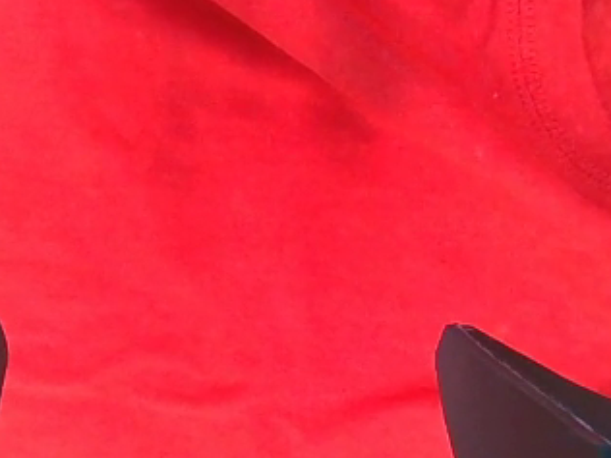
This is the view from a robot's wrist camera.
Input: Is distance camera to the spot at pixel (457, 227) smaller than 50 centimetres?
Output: yes
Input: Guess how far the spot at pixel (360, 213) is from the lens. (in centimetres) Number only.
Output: 25.7
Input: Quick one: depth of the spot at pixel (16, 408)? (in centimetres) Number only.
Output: 29.3
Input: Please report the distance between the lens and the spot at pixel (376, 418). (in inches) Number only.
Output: 10.9
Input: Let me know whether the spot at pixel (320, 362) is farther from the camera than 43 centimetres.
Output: no
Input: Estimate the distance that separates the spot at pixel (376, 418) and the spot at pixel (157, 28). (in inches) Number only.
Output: 6.2
